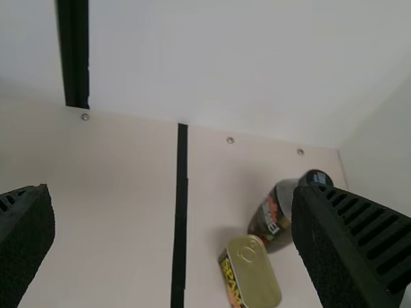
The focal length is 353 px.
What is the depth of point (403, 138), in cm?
53.8
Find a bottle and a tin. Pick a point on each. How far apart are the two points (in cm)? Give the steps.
Bottle: pixel (271, 216), depth ≈ 46.0 cm
Tin: pixel (251, 276), depth ≈ 45.8 cm
Gap across the image ≈ 8.2 cm
Depth gap = 46.0 - 45.8 = 0.2 cm
Straight-line distance = √(gap across the image² + depth gap²) = √(8.2² + 0.2²) = 8.2 cm
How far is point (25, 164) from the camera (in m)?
0.516
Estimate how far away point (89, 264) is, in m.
0.460
